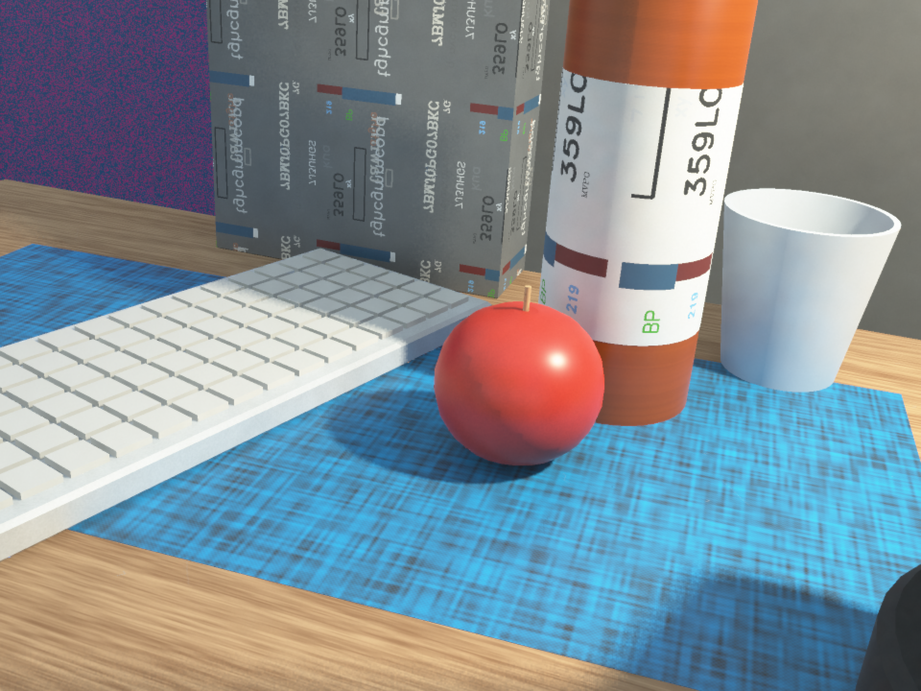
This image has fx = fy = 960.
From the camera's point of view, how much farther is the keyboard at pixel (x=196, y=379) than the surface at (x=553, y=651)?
about 0.116 metres

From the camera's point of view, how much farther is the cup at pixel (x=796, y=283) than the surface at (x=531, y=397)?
about 0.088 metres

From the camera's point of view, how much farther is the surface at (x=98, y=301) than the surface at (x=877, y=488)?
about 0.130 metres

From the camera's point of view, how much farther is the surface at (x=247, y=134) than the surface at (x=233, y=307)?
about 0.097 metres

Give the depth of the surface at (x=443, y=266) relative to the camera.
about 0.574 metres

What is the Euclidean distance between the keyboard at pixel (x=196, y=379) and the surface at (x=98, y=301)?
about 0.149 metres

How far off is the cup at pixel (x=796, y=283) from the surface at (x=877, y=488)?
about 0.103 metres

